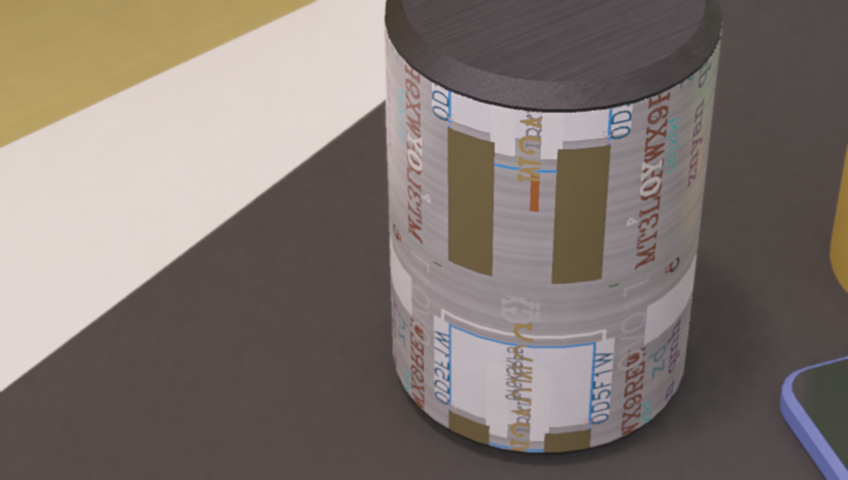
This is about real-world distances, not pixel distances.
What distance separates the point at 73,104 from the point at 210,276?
0.089m

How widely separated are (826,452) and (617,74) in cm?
11.7

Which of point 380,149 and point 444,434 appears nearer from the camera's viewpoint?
point 444,434

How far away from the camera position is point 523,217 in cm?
39.4

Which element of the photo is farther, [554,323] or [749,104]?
[749,104]

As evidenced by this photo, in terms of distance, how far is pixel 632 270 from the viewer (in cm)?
40.9

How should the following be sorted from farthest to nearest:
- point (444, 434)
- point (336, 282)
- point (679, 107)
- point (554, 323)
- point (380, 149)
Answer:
point (380, 149)
point (336, 282)
point (444, 434)
point (554, 323)
point (679, 107)

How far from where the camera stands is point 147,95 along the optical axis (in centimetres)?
56.2

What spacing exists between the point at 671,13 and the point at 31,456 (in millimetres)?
187

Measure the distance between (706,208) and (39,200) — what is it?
18.9cm

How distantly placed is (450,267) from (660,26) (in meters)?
0.071

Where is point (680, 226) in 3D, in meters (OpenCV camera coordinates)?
(0.058, -0.003, 0.413)

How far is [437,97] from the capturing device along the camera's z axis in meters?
0.386

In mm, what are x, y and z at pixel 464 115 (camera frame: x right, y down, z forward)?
(8, -26, 383)

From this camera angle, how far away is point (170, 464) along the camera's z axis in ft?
1.460

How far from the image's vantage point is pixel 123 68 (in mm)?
560

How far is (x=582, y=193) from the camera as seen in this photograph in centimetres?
39.0

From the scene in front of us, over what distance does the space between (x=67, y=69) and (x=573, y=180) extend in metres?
0.212

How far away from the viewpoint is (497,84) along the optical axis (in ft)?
1.239

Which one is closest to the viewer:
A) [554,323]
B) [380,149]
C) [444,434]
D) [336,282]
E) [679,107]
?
[679,107]

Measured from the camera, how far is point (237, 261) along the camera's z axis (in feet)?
1.650

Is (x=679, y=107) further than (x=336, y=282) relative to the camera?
No

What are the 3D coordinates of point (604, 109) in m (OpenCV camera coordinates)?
(0.037, -0.027, 0.377)
